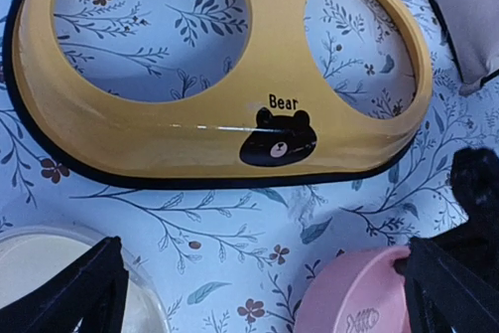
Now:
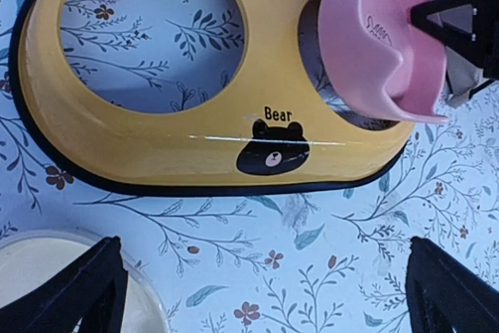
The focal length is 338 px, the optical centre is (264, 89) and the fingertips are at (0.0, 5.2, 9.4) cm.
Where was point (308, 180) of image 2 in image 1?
[315, 171]
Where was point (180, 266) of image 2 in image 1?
[180, 262]
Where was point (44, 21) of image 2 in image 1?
[37, 8]
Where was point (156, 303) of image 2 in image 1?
[155, 303]
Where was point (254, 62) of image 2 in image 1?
[258, 47]
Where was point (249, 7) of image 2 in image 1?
out of view
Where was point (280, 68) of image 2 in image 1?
[285, 53]
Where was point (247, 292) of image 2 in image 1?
[251, 289]
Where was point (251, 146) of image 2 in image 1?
[255, 136]
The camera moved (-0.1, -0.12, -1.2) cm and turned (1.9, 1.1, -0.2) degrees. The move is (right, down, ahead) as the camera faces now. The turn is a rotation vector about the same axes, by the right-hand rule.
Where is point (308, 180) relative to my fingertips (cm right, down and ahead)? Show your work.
Same point in image 1: (315, 171)
Lens distortion: small
Corrected for the turn = (315, 171) rotated by (-1.9, -1.1, 0.2) degrees = (308, 183)
Parallax in y = 183 − 180 = 3 px, too small to triangulate
Depth ≈ 25.6 cm
Right of the camera = (x − centre x) × depth / focal length = (308 − 264) × 25.6 / 338 = 3.3 cm
Down from the camera = (y − centre y) × depth / focal length = (180 − 89) × 25.6 / 338 = 6.9 cm
From the fingertips = (right, down, depth) − fingertips = (3.3, 6.9, 25.6) − (0.0, 5.2, 9.4) = (3.3, 1.7, 16.2) cm
If I closed now, would that point be between the fingertips? no
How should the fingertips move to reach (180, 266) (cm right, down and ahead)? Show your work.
Same point in image 1: (180, 262)
Lens distortion: too large to triangulate
Depth ≈ 20.3 cm
Right of the camera ≈ -5.7 cm
Down from the camera ≈ 12.0 cm
From the fingertips = (right, down, depth) − fingertips = (-5.7, 12.0, 20.3) − (0.0, 5.2, 9.4) = (-5.7, 6.8, 10.9) cm
If I closed now, would that point be between the fingertips? no
